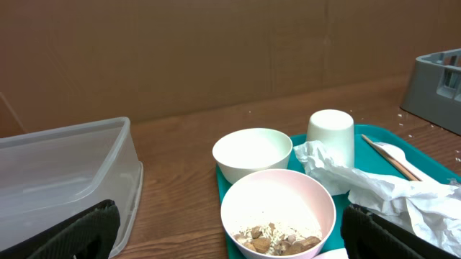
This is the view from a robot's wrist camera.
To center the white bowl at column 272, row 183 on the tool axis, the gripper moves 0.051 m right and 0.115 m down.
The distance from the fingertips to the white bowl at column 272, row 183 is 0.204 m.
